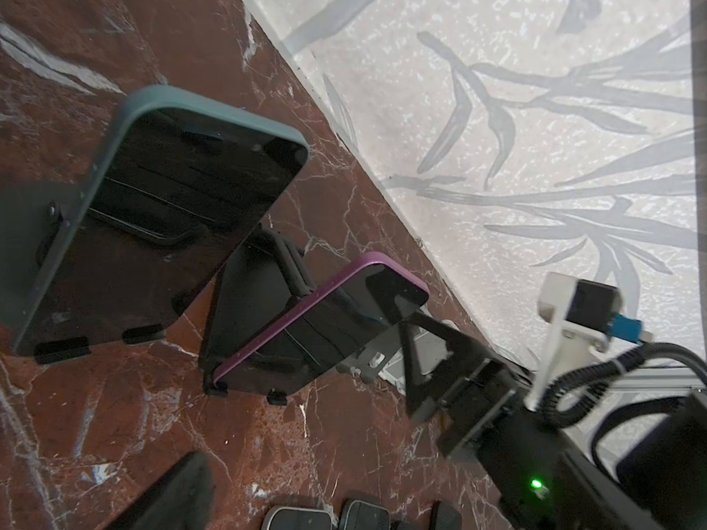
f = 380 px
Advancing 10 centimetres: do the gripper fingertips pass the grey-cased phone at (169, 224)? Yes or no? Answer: Yes
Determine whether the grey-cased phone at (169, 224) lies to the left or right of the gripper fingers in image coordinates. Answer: Left
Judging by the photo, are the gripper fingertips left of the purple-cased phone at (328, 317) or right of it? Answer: Right
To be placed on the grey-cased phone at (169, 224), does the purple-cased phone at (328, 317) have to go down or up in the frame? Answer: Up
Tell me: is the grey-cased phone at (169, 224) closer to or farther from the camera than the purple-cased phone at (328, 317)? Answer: Closer
